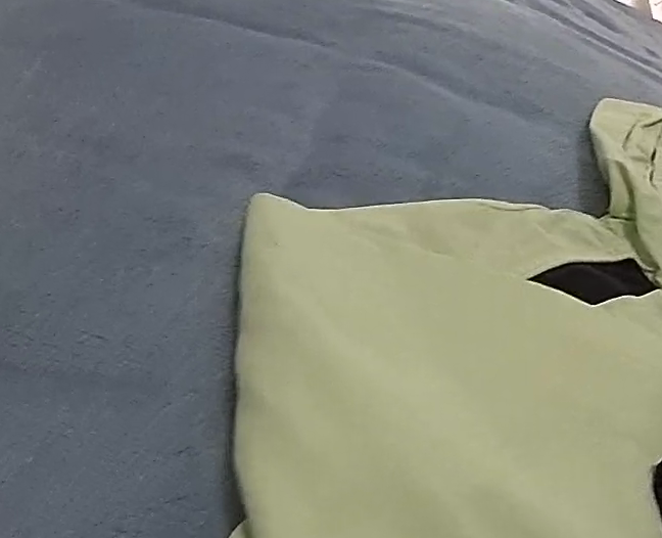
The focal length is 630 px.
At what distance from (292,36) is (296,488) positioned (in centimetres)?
36.8

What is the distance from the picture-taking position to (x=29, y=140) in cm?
30.6

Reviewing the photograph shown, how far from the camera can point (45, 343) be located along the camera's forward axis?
0.214 metres

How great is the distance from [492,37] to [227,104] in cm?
30.4

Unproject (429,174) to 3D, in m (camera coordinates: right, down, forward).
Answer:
(0.054, -0.054, 0.353)

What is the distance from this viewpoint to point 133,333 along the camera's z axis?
226mm

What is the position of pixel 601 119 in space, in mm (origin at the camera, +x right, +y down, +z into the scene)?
(202, -127, 457)

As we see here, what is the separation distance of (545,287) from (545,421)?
0.082 m

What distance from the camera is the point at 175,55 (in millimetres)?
399

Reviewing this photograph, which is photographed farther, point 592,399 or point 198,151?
point 198,151

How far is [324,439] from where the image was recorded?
193mm

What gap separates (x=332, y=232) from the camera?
11.32 inches

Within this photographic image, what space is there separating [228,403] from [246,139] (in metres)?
0.175

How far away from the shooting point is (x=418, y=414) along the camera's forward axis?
0.698 feet

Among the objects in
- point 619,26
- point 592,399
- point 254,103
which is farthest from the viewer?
point 619,26

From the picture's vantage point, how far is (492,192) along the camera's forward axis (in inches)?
13.95

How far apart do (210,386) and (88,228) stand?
102 mm

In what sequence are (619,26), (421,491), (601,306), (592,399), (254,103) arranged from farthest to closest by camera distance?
(619,26)
(254,103)
(601,306)
(592,399)
(421,491)

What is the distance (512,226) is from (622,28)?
660mm

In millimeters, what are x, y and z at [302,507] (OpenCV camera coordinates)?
(-9, 66, 168)

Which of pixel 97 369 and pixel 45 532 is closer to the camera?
pixel 45 532

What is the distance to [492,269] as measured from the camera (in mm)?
287

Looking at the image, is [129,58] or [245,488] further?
[129,58]
